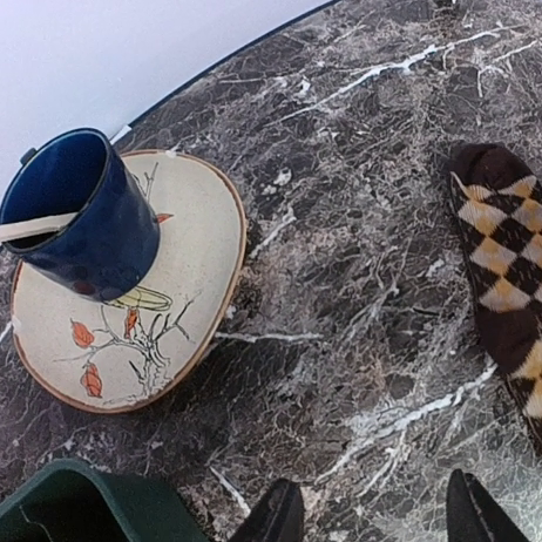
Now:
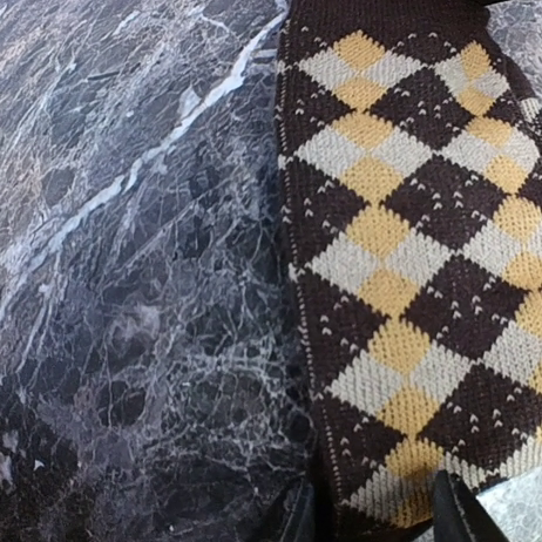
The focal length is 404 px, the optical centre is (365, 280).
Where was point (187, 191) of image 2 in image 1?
[491, 413]
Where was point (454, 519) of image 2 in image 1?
on the gripper
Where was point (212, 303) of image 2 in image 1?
[501, 473]
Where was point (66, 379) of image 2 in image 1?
[402, 504]
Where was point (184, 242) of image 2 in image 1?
[489, 441]
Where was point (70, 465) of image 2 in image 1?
out of view
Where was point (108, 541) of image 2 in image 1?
out of view
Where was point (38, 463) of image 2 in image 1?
out of view
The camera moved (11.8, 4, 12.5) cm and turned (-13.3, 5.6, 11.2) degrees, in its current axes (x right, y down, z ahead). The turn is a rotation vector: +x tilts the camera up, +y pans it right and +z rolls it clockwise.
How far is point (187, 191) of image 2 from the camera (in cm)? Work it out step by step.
Same point in image 1: (491, 413)
Lens distortion: too large to triangulate
Estimated depth ≈ 11.7 cm
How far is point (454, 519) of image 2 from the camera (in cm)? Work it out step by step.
Same point in image 1: it moves with the camera, so can't triangulate
Estimated depth ≈ 6.8 cm
